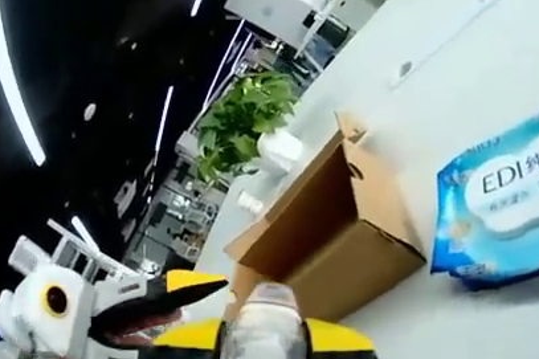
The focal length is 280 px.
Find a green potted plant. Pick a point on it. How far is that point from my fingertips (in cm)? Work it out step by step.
Where the fingertips would meet: at (285, 304), depth ≈ 12.8 cm
Green potted plant: at (252, 111), depth ≈ 72.8 cm
Ahead = object depth − fingertip depth = 72.8 − 12.8 = 60.0 cm
Right of the fingertips ≈ -3.9 cm
Down from the fingertips ≈ -26.7 cm
Straight-line distance = √(ahead² + right² + down²) = √(60.0² + (-3.9)² + (-26.7)²) = 65.8 cm
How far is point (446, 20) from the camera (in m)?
0.354
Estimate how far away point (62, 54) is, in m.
1.940
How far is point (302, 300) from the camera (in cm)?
27.5
